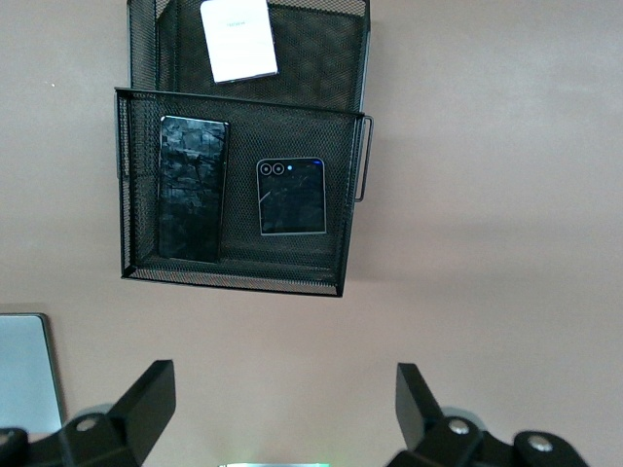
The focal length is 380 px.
Advance the TCP 60cm along its approach direction: would it remain short of the black flip phone located at (290, 184)? Answer yes or no. No
